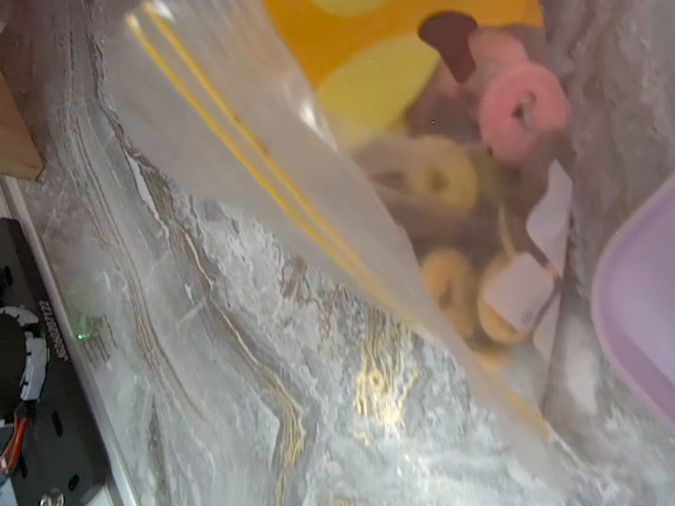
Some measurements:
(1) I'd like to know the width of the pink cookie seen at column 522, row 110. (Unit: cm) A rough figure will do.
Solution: 3 cm.
